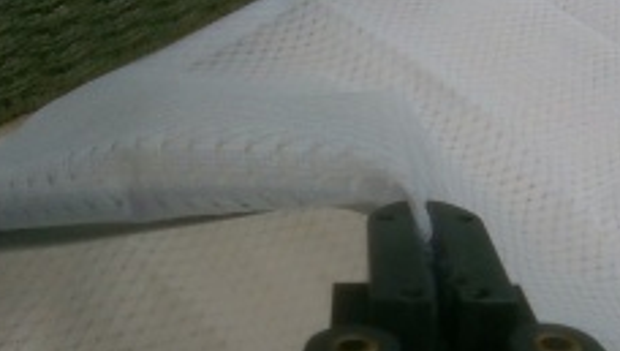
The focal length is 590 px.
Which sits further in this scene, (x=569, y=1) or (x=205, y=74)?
(x=569, y=1)

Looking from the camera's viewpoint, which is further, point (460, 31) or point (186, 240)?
point (460, 31)

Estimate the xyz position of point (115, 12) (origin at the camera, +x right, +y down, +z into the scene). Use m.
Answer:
(-0.081, -0.068, 0.260)

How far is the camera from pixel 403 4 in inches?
12.79

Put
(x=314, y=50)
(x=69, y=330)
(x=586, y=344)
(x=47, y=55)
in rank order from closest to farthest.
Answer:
(x=586, y=344), (x=69, y=330), (x=47, y=55), (x=314, y=50)

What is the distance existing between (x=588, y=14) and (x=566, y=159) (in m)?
0.113

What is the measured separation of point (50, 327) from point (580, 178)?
0.224 metres

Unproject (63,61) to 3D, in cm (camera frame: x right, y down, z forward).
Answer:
(-10.1, -4.7, 25.7)

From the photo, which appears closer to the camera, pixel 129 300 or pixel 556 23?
pixel 129 300

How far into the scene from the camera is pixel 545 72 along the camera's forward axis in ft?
0.990

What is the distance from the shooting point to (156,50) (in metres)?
0.286

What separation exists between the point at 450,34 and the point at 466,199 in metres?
0.108

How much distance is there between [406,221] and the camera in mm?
105

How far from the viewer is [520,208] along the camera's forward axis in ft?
0.816

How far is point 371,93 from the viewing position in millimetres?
282

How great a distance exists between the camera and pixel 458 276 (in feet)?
0.273

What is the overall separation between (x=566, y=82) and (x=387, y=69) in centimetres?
9.4

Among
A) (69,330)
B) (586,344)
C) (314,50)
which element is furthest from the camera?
(314,50)

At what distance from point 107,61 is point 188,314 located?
0.409ft

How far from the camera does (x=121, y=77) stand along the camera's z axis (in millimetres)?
273

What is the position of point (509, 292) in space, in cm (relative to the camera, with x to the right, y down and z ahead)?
(2.8, 1.6, 7.8)

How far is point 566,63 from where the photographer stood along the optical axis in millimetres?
307
